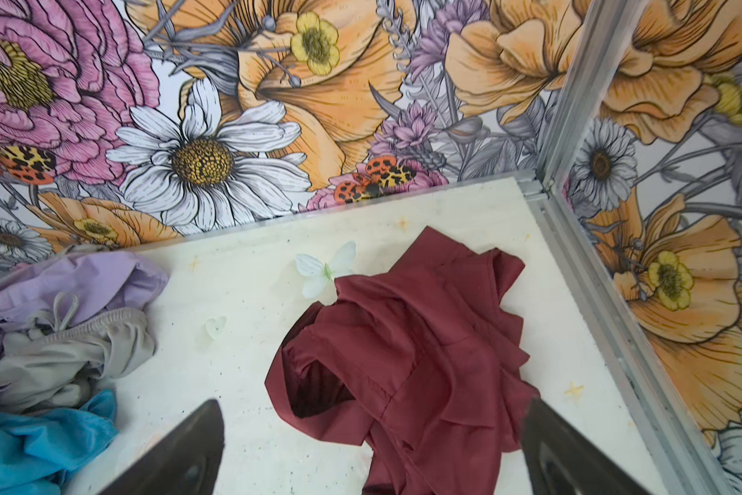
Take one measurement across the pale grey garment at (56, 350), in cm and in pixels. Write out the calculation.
Real span ≈ 13.4 cm
Edges: (33, 315), (88, 398)
Apparent span = √((88 − 33)² + (398 − 315)²) = 100 px
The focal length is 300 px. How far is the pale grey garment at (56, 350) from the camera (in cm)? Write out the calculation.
Depth = focal length × real span / apparent span = 300 × 13.4 / 100 = 40.2 cm
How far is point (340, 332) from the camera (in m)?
0.312
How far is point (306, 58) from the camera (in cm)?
37.8
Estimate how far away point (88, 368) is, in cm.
42.9
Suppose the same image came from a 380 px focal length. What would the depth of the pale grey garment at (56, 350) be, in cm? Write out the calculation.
Depth = focal length × real span / apparent span = 380 × 13.4 / 100 = 50.9 cm
